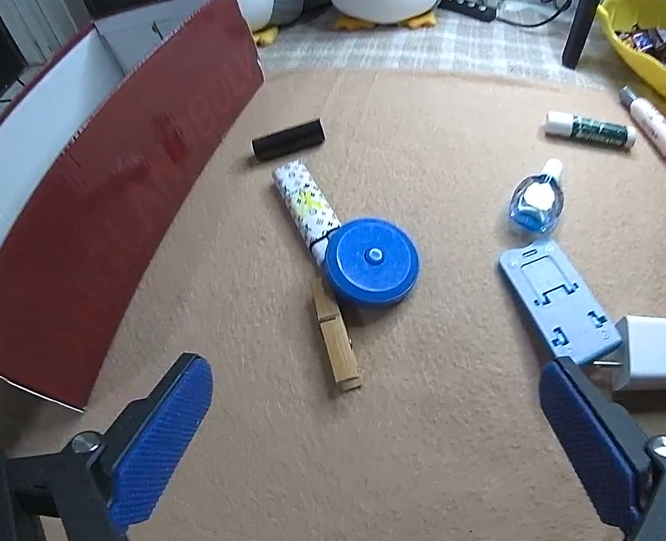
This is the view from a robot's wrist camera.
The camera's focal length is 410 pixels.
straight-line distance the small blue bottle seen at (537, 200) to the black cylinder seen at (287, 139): 17.4 centimeters
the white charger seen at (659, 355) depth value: 14.6 centimeters
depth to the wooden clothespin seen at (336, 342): 20.0 centimeters
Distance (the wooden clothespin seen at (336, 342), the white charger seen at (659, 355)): 16.3 centimeters
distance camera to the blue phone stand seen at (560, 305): 18.2 centimeters
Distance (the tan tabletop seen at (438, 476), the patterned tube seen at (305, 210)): 16.7 centimeters
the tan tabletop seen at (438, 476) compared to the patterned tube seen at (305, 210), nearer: the tan tabletop
